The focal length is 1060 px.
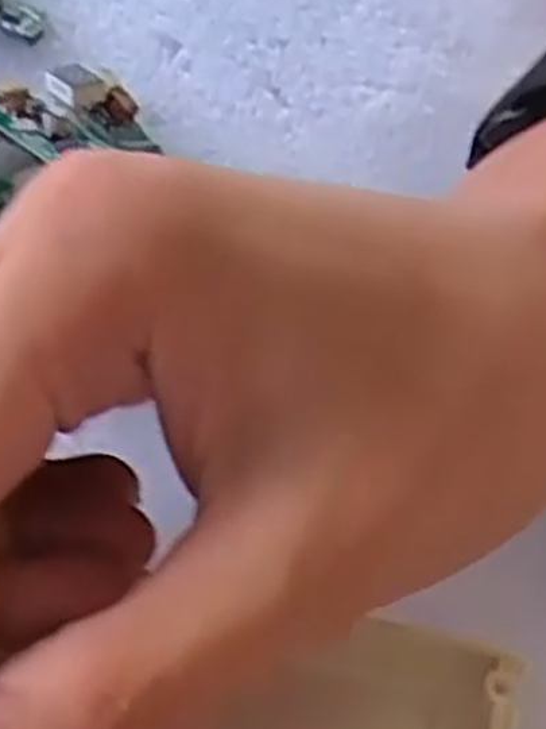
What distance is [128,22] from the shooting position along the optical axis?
0.858ft

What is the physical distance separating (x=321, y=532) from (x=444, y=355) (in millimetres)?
30

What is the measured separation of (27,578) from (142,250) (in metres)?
0.05

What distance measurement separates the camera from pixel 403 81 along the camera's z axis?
26.4 centimetres

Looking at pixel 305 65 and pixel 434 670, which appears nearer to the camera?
pixel 434 670

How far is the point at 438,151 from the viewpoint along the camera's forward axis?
25.4 centimetres

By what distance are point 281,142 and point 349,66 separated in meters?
0.03

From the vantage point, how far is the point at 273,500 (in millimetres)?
137

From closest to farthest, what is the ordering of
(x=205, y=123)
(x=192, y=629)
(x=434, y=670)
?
1. (x=192, y=629)
2. (x=434, y=670)
3. (x=205, y=123)

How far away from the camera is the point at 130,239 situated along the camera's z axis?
0.435 feet

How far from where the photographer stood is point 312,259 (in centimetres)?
13.9

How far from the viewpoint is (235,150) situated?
249 mm

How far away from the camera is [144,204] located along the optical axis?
0.440ft

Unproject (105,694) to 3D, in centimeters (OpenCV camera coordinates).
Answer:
(-2.0, 4.0, 12.7)

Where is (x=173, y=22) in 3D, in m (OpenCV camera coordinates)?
(-0.024, -0.083, 0.264)

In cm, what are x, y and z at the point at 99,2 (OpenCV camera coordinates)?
(-4.2, -8.7, 26.2)

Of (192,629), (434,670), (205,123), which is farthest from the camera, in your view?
(205,123)

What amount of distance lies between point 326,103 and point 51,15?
69 millimetres

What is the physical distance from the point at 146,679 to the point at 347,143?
15.8cm

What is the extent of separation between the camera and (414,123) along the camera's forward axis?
0.26 meters

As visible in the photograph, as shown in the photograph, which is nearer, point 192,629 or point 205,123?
point 192,629

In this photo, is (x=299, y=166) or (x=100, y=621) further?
(x=299, y=166)

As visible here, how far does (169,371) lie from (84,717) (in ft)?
0.15
